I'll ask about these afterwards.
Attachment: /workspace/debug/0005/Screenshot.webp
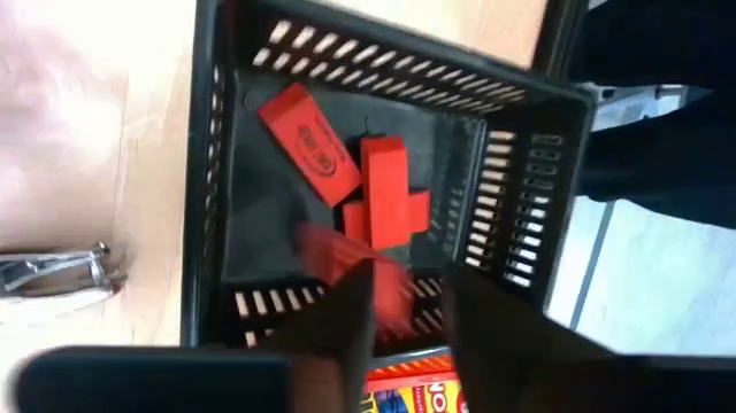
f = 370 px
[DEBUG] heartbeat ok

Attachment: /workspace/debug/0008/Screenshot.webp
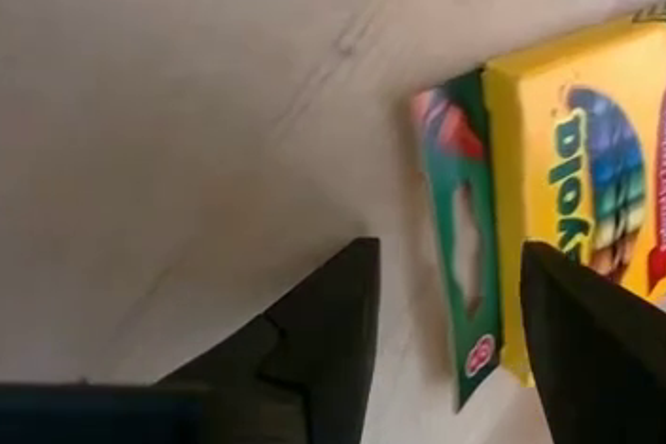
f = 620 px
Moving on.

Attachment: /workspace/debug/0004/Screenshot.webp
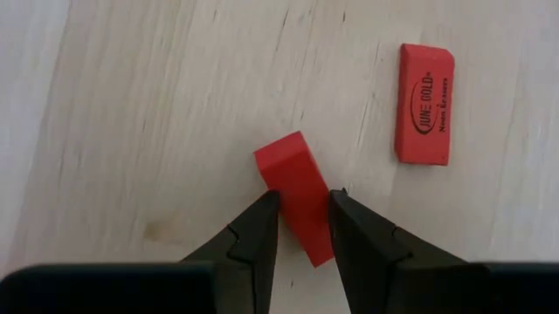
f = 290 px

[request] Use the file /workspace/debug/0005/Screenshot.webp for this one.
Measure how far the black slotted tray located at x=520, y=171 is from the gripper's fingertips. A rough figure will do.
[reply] about 4 inches
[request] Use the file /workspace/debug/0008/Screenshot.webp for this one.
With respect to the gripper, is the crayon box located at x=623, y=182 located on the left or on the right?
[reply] right
